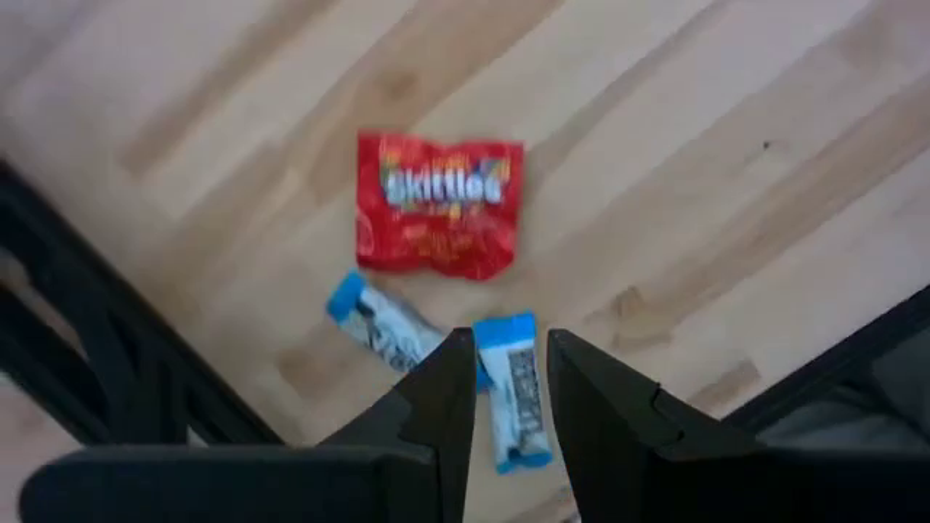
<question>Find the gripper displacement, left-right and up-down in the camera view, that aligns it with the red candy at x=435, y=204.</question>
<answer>Left 2.7 cm, up 0.5 cm.</answer>
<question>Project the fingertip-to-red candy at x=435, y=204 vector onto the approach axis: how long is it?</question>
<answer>13.1 cm.</answer>
